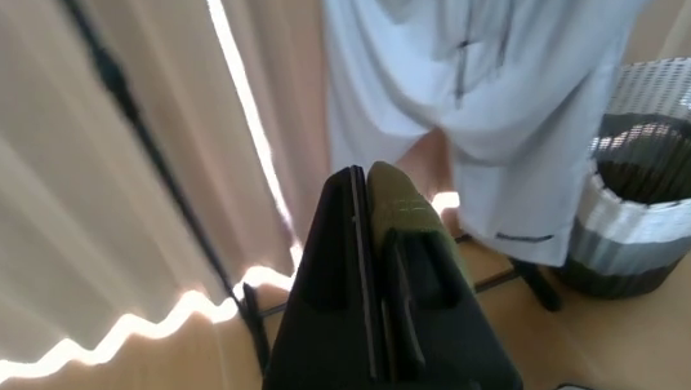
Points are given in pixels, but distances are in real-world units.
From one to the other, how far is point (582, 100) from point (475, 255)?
59.4 centimetres

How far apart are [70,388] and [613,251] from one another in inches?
53.33

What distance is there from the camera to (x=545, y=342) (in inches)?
39.22

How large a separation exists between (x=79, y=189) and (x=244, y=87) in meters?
0.396

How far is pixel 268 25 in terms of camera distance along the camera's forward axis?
2.504 ft

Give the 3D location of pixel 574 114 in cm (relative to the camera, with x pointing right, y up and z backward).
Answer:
(36.9, 13.0, -69.1)

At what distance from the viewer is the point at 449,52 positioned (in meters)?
0.743

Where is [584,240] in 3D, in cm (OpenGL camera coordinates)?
(49.9, -9.6, -89.2)

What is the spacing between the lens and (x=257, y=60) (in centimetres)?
80.4

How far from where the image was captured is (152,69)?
740mm

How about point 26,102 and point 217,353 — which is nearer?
point 26,102

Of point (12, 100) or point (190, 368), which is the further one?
point (190, 368)

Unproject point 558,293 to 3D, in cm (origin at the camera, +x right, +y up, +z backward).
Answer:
(53.7, -25.0, -107.2)

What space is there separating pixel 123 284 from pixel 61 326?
0.667 ft

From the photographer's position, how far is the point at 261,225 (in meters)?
1.111

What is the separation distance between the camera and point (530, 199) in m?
0.866

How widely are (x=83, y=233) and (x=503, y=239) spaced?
946 millimetres

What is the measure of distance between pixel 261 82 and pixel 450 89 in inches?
14.38

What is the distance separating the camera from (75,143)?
0.773 meters

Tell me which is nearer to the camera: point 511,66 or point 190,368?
point 511,66

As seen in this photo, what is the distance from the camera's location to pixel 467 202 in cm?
99.1
